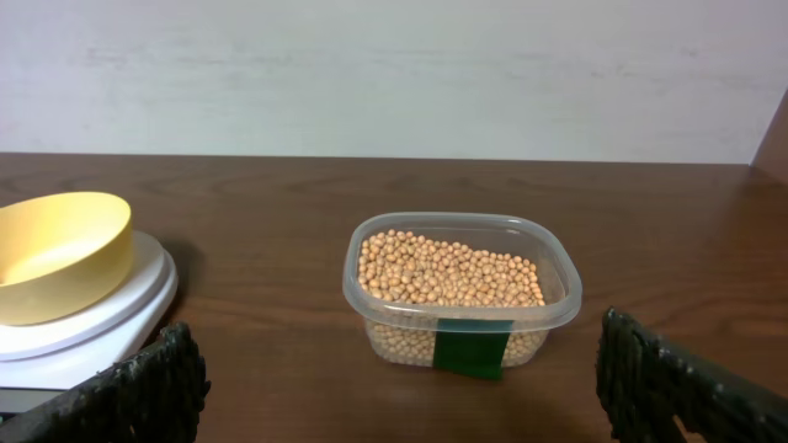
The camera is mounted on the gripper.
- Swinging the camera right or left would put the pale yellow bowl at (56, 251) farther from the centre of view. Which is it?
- right
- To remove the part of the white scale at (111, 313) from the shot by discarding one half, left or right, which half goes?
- left
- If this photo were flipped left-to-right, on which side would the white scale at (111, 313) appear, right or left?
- right
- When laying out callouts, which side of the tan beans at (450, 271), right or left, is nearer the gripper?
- left
